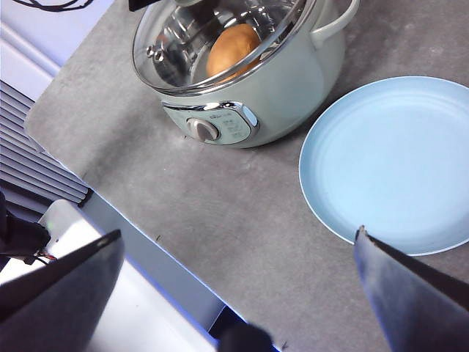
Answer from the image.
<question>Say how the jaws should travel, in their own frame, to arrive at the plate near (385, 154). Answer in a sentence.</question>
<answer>Go 16.0 centimetres right, 3.8 centimetres down and 23.2 centimetres forward.</answer>
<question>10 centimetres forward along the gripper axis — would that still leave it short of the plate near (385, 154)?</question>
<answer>yes</answer>
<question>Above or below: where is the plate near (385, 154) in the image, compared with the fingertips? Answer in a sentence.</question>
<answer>The plate near (385, 154) appears above the fingertips in the image.</answer>
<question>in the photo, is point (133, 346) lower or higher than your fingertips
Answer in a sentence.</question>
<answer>In the photo, point (133, 346) appears lower than the fingertips.</answer>
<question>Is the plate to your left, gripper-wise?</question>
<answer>no</answer>
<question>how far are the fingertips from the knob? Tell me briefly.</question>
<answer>Distance from the fingertips to the knob: 26.2 centimetres.</answer>
